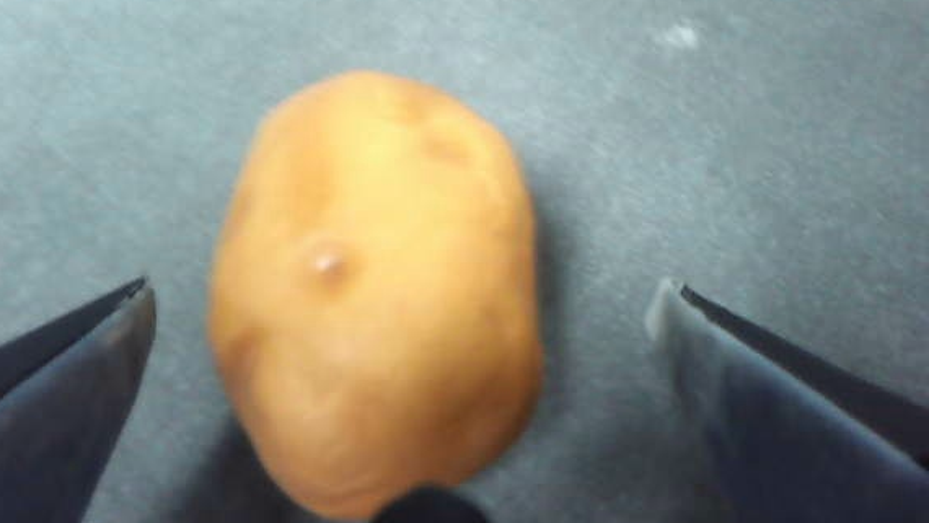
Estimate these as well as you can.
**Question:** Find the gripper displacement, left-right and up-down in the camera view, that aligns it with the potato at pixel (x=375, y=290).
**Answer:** 7 mm to the left and 10 mm up

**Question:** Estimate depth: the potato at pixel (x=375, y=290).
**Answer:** 117 mm

